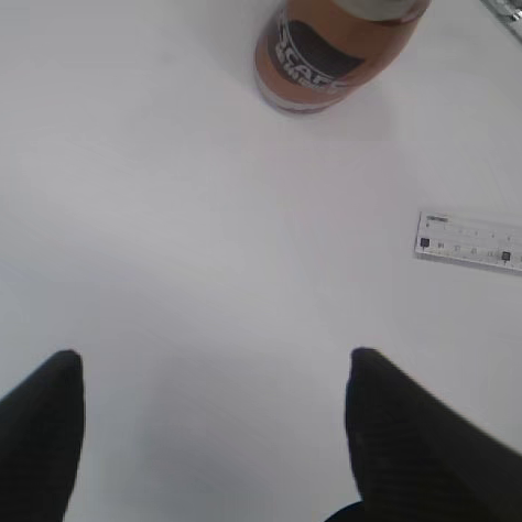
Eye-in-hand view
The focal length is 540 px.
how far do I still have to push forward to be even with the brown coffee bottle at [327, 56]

about 141 mm

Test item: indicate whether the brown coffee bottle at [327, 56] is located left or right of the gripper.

right

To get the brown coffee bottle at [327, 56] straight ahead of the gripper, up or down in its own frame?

up

